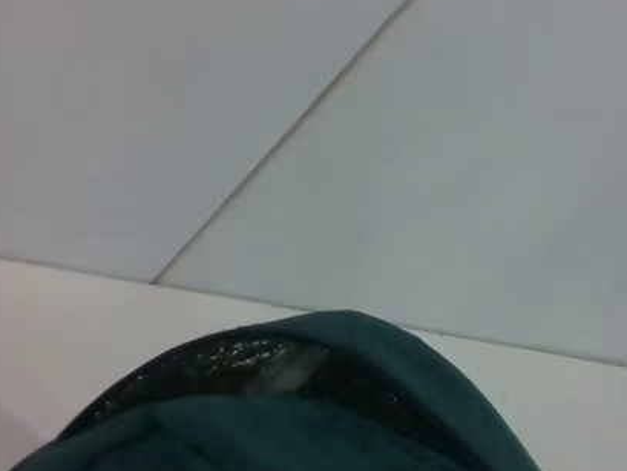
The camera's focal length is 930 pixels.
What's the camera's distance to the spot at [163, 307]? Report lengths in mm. 491 mm
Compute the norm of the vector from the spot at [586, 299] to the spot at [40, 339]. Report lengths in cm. 42.7 cm
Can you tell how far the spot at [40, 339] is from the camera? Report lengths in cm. 42.7 cm
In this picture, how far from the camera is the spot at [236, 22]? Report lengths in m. 0.373 m
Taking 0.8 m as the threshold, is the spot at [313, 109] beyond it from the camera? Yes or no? No
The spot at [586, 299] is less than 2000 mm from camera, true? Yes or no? Yes
